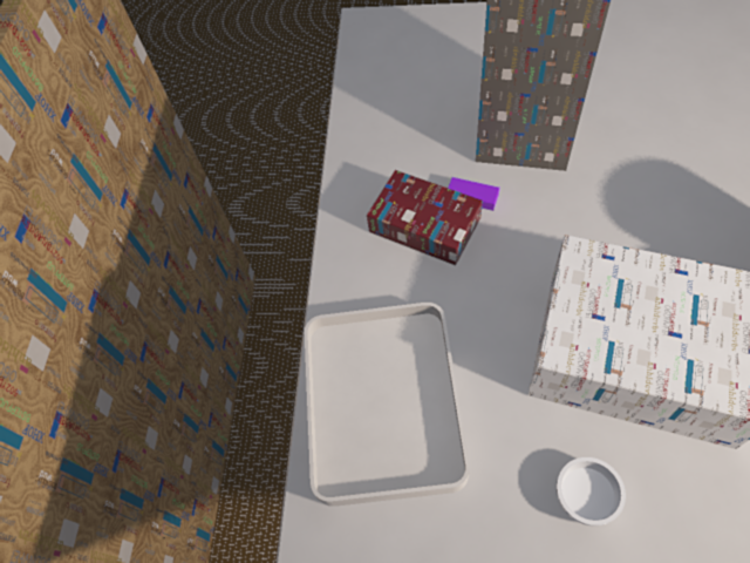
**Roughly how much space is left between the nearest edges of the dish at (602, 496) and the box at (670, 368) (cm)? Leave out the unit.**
4.3

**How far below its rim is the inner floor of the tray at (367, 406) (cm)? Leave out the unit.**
1.7

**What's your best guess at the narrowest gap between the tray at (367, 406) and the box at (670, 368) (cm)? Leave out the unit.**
6.0

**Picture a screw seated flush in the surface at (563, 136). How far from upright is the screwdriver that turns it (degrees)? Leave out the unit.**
90

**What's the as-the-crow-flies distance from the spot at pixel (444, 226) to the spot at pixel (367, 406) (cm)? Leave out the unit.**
18.3

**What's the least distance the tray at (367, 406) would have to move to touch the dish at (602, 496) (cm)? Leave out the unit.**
6.8

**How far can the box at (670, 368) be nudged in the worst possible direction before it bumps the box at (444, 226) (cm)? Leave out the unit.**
8.6

